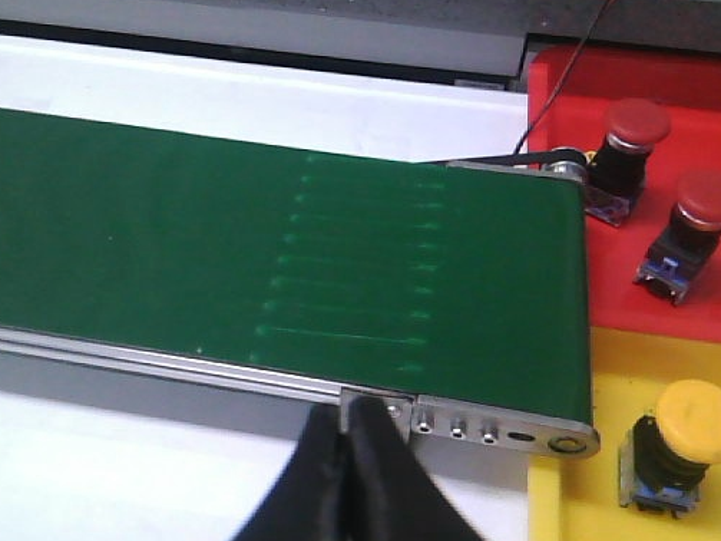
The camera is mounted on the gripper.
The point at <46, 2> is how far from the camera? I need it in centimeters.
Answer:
56.8 centimeters
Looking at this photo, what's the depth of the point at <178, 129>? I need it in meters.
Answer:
0.526 meters
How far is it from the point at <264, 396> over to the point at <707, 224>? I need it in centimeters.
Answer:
24.6 centimeters
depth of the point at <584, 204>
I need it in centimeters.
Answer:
39.0 centimeters
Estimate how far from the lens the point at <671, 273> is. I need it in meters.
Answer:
0.411 meters
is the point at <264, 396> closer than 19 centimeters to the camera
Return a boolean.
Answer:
False
